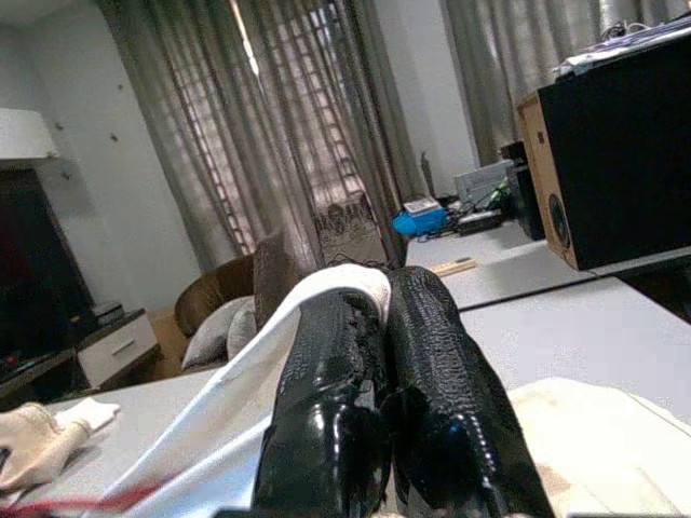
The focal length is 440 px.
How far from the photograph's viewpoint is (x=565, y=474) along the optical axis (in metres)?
0.262

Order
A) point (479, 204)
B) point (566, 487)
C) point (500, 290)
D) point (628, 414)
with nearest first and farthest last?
point (566, 487)
point (628, 414)
point (500, 290)
point (479, 204)

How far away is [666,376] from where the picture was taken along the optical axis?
46.7cm

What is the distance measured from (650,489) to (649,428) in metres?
0.105

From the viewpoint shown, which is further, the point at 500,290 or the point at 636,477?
the point at 500,290

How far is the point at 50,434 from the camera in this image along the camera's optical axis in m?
0.780

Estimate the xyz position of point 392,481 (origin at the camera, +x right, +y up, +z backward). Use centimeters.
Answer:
(0.8, -3.5, -6.8)

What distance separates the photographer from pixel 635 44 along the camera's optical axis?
719 mm

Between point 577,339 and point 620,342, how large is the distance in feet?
0.180

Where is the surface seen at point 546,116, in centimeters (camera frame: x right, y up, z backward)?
(36.5, 25.3, -78.2)

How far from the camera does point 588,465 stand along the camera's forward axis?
274 millimetres

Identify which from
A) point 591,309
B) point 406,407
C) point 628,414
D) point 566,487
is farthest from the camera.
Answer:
point 591,309

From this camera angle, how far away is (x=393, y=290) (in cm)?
8.5

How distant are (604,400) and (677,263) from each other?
0.523 meters

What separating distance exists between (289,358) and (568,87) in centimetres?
86.4

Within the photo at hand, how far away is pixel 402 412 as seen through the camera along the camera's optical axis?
62mm

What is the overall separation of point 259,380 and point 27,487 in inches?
33.62

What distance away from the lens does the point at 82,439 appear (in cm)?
77.8

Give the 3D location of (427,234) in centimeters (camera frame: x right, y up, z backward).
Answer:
(30.3, 7.8, -160.3)

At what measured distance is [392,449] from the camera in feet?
0.203

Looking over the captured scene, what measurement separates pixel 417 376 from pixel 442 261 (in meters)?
1.170

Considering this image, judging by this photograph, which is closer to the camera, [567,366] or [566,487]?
[566,487]

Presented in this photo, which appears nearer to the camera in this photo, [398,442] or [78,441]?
[398,442]
